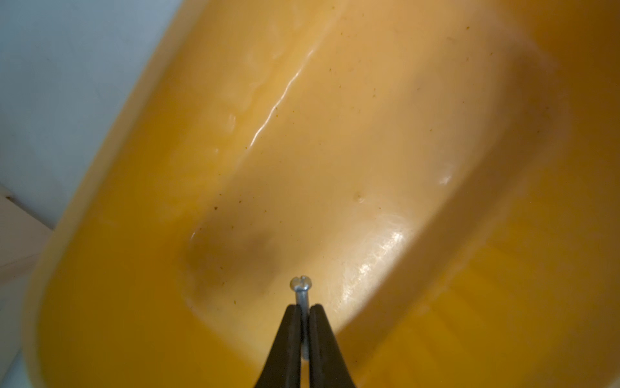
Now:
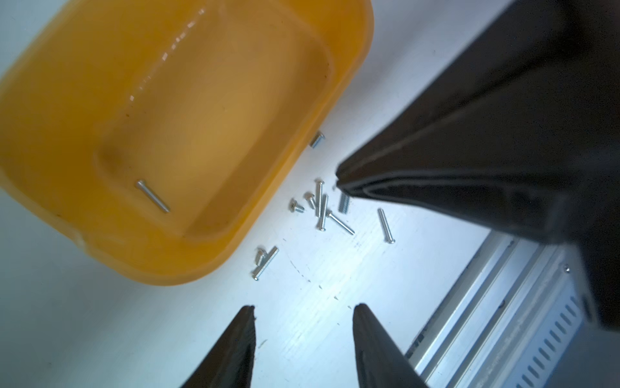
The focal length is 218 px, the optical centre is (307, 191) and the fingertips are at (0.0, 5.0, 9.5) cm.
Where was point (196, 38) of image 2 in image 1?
[317, 74]
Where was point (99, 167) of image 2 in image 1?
[182, 286]
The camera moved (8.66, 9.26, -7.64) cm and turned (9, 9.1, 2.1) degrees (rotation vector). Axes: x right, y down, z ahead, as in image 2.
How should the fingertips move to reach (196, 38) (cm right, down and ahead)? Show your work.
In image 1: (317, 74)
Lens distortion: small
Corrected for the turn = (317, 74) rotated by (-9, -9.1, -2.1) degrees = (279, 115)
Parallax in x = 279 − 196 = 83 px
Pixels from centre = 279 − 307 = -28 px
Depth = (focal length × move right − pixels from centre × move ahead) ÷ parallax = (218 × 8.66 − (-28) × (-7.64)) ÷ 83 = (1887.88 − 213.92) ÷ 83 = 1673.96 ÷ 83 = 20.2 cm
Right of the camera ≈ -10.3 cm
Down from the camera ≈ -13.3 cm
Offset = (right, down, depth) − fingertips = (-10.3, -13.3, 20.2) − (0.0, 5.0, 9.5) = (-10.3, -18.3, 10.7) cm
Would closing now pinch that exact spot? no
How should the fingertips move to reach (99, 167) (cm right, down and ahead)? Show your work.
In image 1: (182, 286)
Lens distortion: small
Corrected for the turn = (182, 286) rotated by (-9, -9.1, -2.1) degrees = (120, 352)
Parallax in y = 352 − 167 = 185 px
Pixels from centre = 352 − 191 = 161 px
Depth = (focal length × move down − pixels from centre × move ahead) ÷ parallax = (218 × 9.26 − 161 × (-7.64)) ÷ 185 = (2018.68 − (-1230.04)) ÷ 185 = 3248.72 ÷ 185 = 17.6 cm
Right of the camera ≈ -16.9 cm
Down from the camera ≈ -1.8 cm
Offset = (right, down, depth) − fingertips = (-16.9, -1.8, 17.6) − (0.0, 5.0, 9.5) = (-16.9, -6.8, 8.1) cm
Would closing now pinch that exact spot? no
